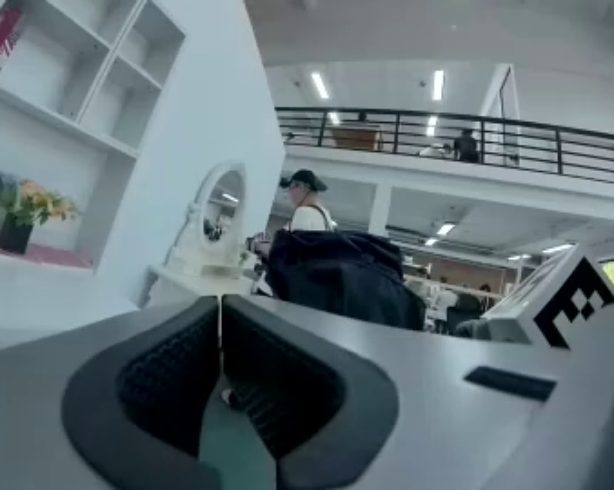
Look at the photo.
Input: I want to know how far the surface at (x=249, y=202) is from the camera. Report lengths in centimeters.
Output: about 235.0 cm
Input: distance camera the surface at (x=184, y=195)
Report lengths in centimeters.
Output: about 156.1 cm
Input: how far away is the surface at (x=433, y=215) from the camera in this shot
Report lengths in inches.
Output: about 227.1 in
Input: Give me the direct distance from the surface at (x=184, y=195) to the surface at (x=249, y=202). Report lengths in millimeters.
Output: about 834 mm
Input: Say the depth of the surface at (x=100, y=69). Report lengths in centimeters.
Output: about 61.0 cm
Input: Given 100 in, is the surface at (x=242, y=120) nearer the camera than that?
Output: yes
